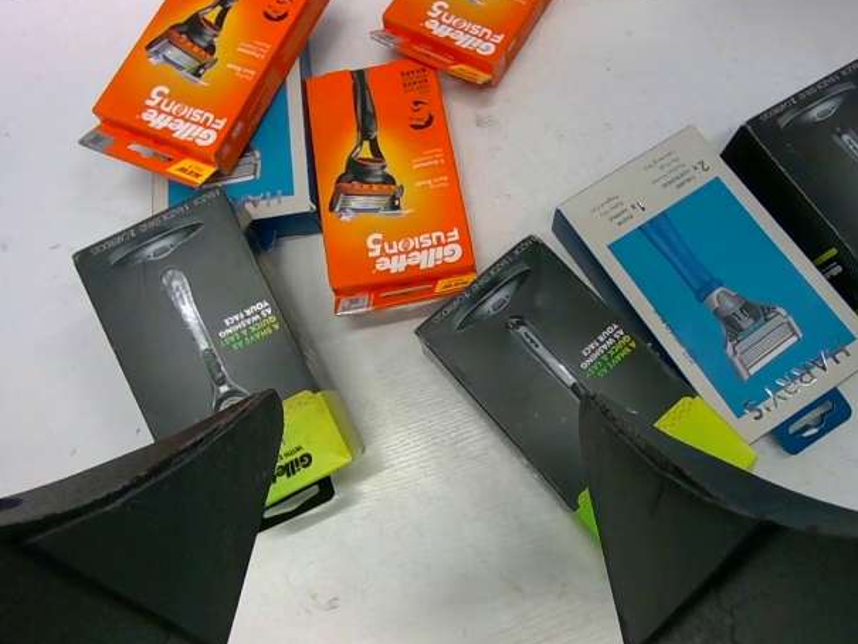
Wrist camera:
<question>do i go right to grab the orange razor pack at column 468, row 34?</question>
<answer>Yes</answer>
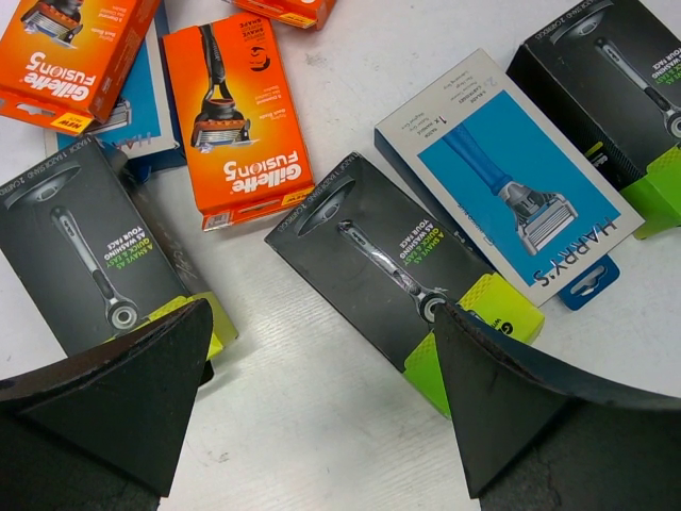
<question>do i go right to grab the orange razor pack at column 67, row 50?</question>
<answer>No</answer>
